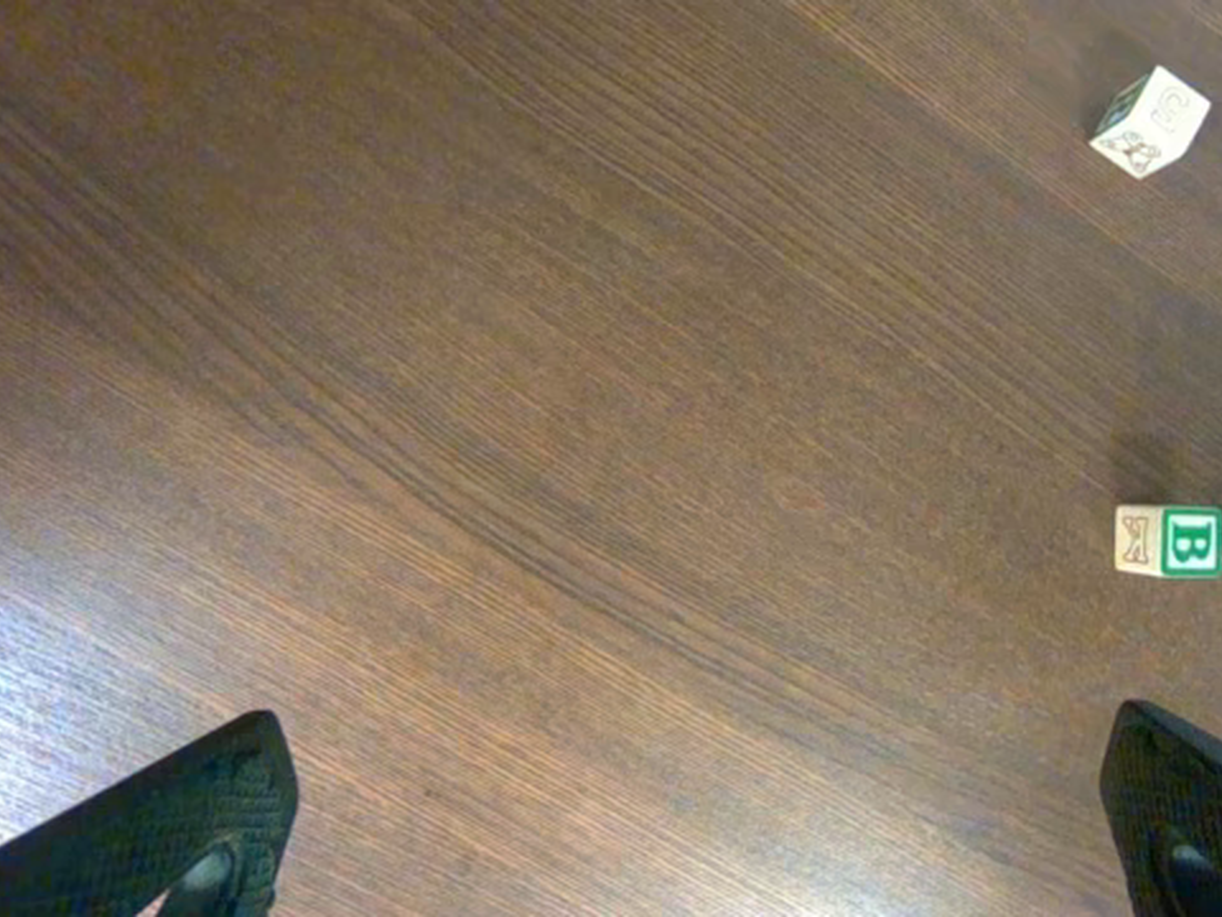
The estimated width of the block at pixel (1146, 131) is 39 mm.
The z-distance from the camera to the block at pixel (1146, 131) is 358 mm.
